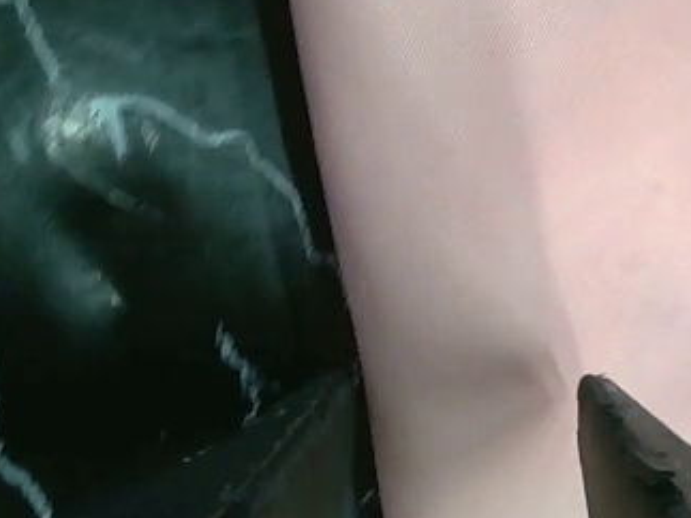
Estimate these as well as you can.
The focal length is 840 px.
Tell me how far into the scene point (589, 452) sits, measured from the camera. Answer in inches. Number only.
5.2

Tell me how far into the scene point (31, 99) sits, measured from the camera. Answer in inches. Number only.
4.9

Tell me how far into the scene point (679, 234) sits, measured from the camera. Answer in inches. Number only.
6.5

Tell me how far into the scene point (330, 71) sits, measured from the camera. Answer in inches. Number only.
5.2

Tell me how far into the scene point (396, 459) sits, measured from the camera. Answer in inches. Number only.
5.9

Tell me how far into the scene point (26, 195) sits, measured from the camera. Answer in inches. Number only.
5.0

